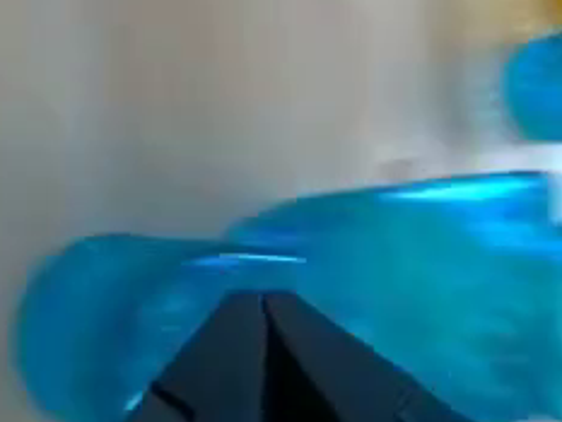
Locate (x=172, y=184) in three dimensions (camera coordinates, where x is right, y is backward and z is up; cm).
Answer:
(-4.0, -28.4, 1.0)

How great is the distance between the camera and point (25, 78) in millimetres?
250

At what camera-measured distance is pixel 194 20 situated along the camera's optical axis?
28.3 cm

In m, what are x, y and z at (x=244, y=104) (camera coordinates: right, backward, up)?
(-0.014, -0.293, 0.040)

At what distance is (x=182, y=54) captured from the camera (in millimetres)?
282

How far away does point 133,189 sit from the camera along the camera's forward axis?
0.904 ft

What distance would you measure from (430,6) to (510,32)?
0.06 metres

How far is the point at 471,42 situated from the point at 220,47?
0.544ft

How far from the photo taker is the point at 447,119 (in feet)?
1.29

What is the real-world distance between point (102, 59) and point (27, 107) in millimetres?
33

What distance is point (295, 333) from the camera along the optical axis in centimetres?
8.9

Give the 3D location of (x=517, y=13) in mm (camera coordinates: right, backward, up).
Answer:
(122, -422, 104)

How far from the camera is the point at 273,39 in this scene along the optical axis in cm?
29.1

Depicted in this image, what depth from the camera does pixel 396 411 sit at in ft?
0.23

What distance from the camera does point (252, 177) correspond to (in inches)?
11.80
